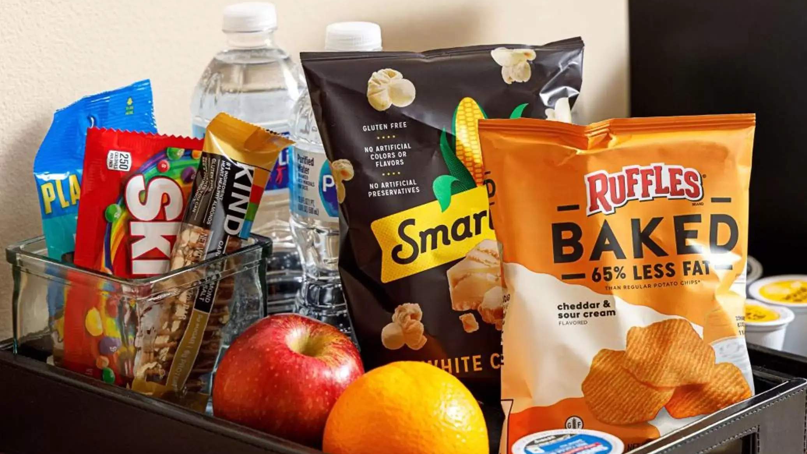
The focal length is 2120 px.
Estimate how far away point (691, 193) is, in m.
1.080
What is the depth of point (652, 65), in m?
1.375
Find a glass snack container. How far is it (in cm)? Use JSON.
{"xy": [125, 309], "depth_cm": 109.6}
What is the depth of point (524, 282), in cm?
107.4
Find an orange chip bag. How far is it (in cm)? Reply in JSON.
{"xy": [619, 269], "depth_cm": 107.2}
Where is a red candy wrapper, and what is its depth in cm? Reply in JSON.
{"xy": [124, 238], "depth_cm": 111.1}
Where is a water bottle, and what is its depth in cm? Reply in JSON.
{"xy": [321, 196], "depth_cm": 117.2}
